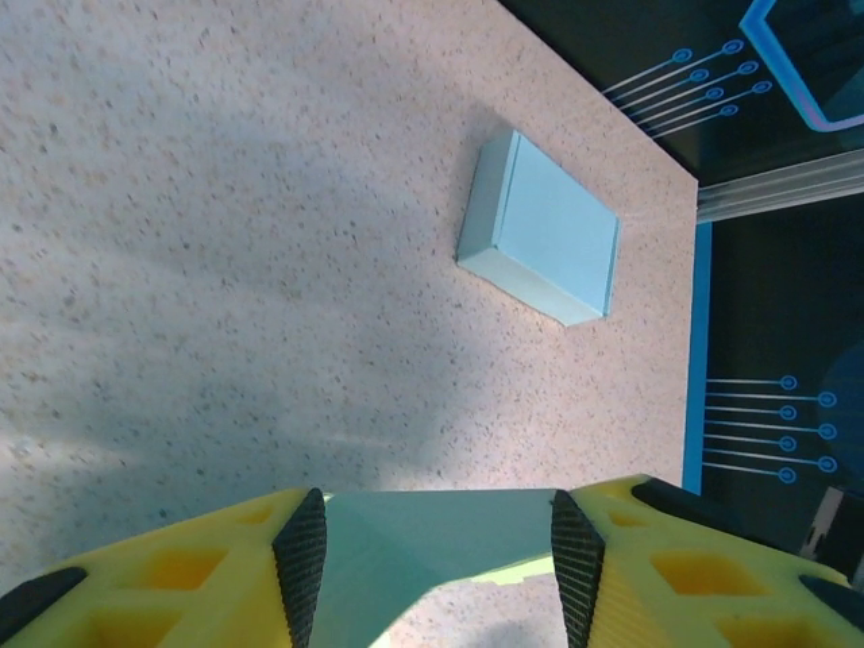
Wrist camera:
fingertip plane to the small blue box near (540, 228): 34.3cm.
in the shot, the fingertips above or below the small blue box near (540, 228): Below.
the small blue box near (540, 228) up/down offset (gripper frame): 5.1cm down.
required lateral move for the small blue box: Right.
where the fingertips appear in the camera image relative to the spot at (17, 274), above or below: Below.
